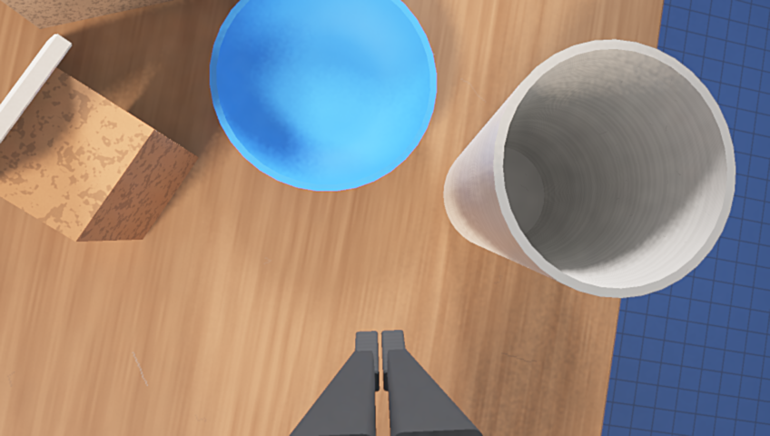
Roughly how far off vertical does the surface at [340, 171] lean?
43°

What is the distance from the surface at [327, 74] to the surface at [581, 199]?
14.0 centimetres

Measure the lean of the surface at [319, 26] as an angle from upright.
70°

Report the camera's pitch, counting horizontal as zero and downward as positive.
83°

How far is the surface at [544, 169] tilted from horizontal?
83°

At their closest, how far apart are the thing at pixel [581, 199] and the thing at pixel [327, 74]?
2.1 centimetres

